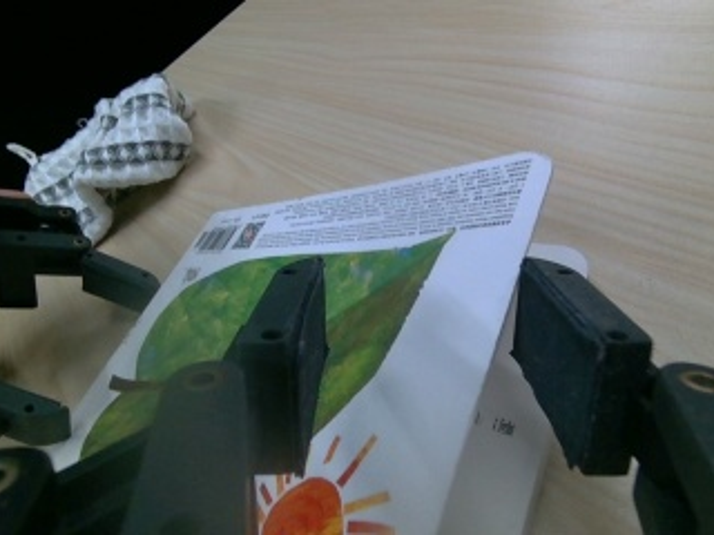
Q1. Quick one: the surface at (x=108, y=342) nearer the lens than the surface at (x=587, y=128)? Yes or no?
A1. No

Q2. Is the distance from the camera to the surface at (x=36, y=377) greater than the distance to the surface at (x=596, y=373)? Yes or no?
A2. Yes

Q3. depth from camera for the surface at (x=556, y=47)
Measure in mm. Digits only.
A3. 231

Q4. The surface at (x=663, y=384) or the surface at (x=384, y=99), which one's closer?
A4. surface at (x=663, y=384)

